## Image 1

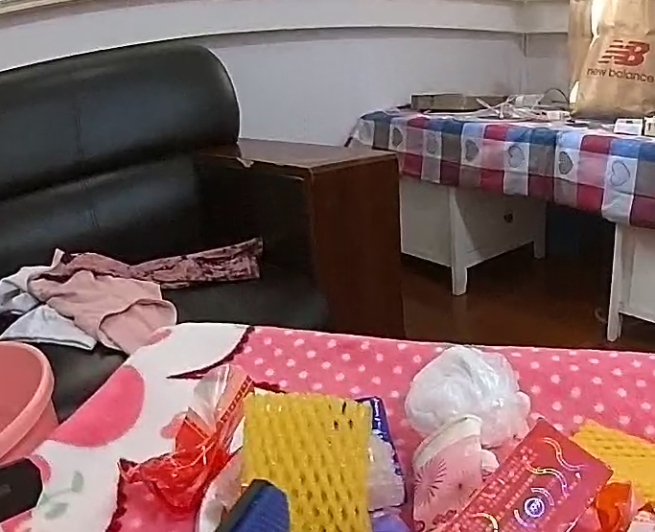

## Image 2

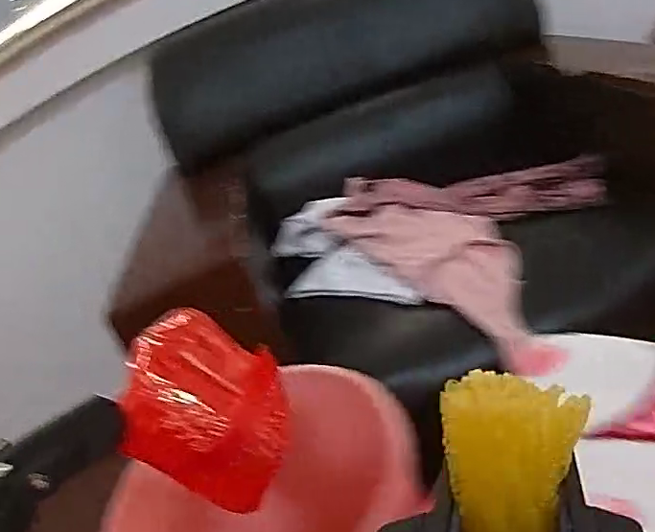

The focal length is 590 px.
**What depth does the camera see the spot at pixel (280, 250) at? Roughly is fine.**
1.03 meters.

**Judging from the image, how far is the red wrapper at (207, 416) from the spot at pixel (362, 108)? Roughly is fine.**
0.95 meters.

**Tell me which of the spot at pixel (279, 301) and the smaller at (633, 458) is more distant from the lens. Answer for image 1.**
The spot at pixel (279, 301).

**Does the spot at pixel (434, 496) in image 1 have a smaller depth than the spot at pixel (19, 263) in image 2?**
Yes.

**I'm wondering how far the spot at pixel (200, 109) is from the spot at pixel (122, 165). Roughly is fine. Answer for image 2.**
0.32 meters.

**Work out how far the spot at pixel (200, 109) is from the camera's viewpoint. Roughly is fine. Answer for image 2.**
1.09 meters.

